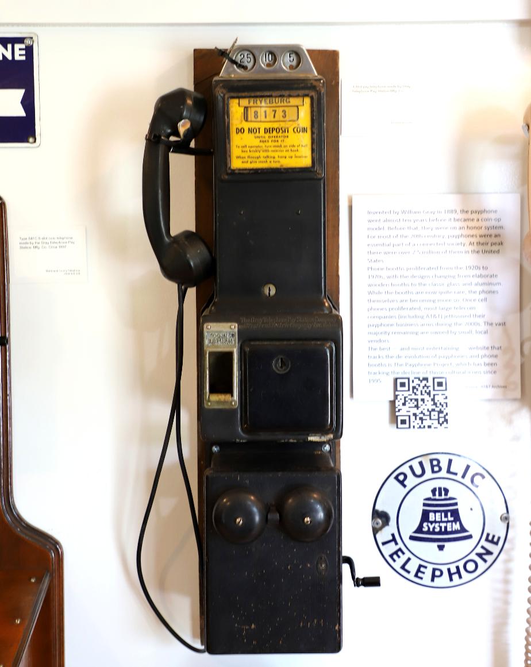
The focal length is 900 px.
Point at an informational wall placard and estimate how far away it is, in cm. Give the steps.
Pixel: (436, 292)
Edge pixels: (430, 196), (450, 396)
Apparent size = sqrt((450 - 430)**2 + (396 - 196)**2) = 201 px
Physical size ~ 26.2 cm
Depth = focal length * physical size / apparent size = 900 * 26.2 / 201 = 117.3 cm
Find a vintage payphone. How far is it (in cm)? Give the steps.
Pixel: (260, 353)
Edge pixels: (241, 50), (278, 652)
Apparent size = sqrt((278 - 241)**2 + (652 - 50)**2) = 603 px
Physical size ~ 67.8 cm
Depth = focal length * physical size / apparent size = 900 * 67.8 / 603 = 101.2 cm
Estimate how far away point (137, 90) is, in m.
1.159
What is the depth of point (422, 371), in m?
1.178
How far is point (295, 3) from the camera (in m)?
1.133
